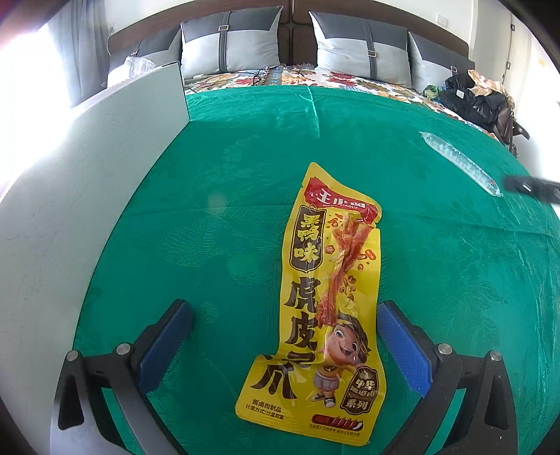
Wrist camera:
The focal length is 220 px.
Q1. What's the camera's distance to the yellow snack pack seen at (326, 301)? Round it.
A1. About 10cm.

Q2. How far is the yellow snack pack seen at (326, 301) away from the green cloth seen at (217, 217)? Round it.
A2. About 10cm.

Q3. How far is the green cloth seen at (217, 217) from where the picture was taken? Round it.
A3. About 15cm.

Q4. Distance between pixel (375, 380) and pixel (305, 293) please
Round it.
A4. About 6cm.

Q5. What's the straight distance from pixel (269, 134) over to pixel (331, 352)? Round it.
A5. About 22cm.

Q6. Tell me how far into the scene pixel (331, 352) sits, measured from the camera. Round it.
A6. About 9cm.

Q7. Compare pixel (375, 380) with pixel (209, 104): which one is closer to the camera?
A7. Pixel (375, 380).

